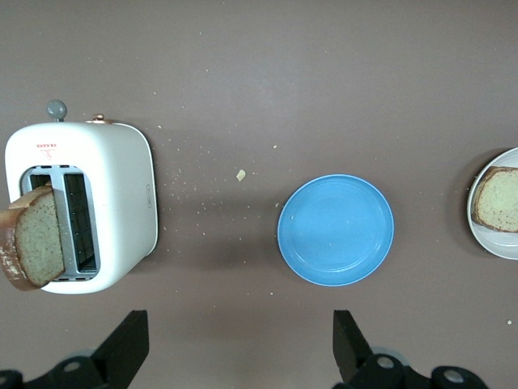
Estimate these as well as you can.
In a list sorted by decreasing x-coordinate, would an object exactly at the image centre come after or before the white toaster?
Before.
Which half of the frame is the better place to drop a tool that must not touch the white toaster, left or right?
Right.
